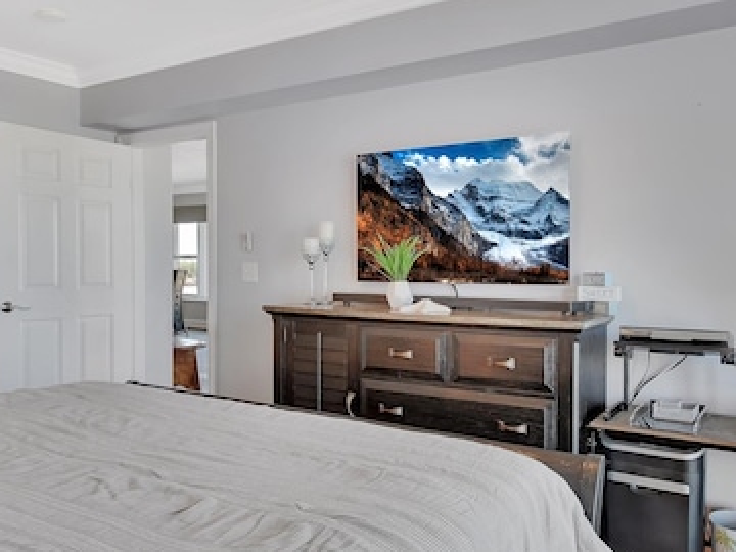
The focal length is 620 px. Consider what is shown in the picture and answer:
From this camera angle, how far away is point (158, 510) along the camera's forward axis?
1.12 metres

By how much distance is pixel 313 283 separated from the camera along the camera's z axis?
3.79m

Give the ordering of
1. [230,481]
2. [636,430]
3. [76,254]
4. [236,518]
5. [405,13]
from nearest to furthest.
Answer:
1. [236,518]
2. [230,481]
3. [636,430]
4. [405,13]
5. [76,254]

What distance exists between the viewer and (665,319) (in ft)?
8.39

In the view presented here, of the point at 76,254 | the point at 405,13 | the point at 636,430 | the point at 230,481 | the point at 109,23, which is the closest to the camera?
the point at 230,481

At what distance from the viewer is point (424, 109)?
336cm

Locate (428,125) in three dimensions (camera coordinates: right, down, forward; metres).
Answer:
(0.34, -0.78, 3.34)

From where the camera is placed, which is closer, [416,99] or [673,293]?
[673,293]

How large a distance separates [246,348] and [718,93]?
10.0 ft

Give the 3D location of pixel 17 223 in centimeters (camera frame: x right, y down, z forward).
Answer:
(-201, -28, 410)

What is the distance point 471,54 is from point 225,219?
6.83 ft

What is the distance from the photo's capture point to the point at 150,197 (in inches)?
189

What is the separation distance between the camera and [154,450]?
1508mm

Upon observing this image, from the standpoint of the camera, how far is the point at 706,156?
8.13 feet

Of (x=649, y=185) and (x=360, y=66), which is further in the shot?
(x=360, y=66)

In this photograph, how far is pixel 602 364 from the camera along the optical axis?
8.68ft

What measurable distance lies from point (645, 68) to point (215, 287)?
2919 millimetres

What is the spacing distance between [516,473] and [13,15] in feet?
11.9

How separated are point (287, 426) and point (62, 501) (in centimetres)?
56

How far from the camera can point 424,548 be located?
3.00 feet

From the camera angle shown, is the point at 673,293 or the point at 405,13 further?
the point at 405,13

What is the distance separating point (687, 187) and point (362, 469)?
6.65ft

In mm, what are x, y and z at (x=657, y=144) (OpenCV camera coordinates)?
(1271, -582, 2607)
